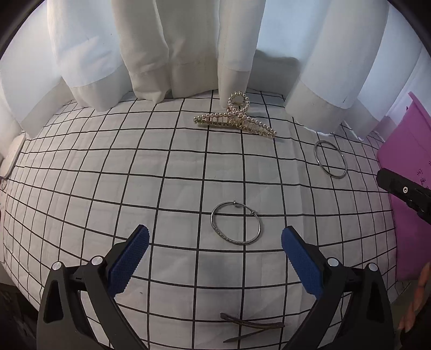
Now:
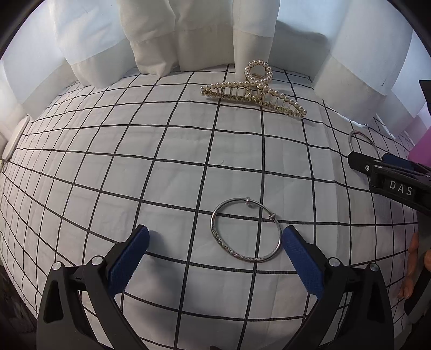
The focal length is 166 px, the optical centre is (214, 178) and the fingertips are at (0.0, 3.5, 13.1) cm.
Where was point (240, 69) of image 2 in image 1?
[223, 97]
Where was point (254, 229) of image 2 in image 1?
[241, 222]
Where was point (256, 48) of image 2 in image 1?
[237, 80]
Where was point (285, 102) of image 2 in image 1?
[259, 126]
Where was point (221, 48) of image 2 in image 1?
[207, 77]
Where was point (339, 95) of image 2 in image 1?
[305, 113]
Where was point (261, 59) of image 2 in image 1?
[241, 90]
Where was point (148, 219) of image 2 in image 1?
[165, 221]
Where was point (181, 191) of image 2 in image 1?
[188, 199]
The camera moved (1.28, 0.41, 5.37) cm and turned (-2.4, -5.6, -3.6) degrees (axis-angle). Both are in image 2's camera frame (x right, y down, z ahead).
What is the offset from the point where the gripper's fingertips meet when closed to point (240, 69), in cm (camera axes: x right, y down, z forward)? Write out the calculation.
In image 1: (223, 97)
Lens distortion: too large to triangulate
Depth by eye ≈ 17.4 cm
Right of the camera ≈ 3.2 cm
Down from the camera ≈ -13.8 cm
From the fingertips = (right, down, depth) − fingertips = (3.2, -13.8, 17.4) − (0.0, 3.5, 13.1) = (3.2, -17.3, 4.3) cm
Is that point where the fingertips would close? no
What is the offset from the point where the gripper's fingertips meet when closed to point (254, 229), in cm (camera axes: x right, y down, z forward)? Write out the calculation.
In image 1: (241, 222)
Lens distortion: too large to triangulate
Depth by eye ≈ 11.4 cm
Right of the camera ≈ 2.9 cm
Down from the camera ≈ 3.7 cm
From the fingertips = (right, down, depth) − fingertips = (2.9, 3.7, 11.4) − (0.0, 3.5, 13.1) = (2.9, 0.2, -1.7) cm
Is that point where the fingertips would close? maybe
